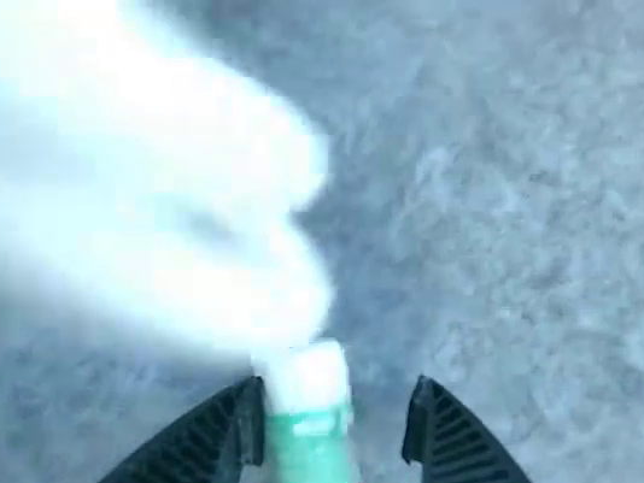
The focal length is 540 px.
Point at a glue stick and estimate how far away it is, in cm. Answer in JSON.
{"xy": [309, 416], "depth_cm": 12.0}
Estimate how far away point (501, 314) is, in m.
0.12
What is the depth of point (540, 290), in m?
0.12
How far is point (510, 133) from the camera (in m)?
0.12
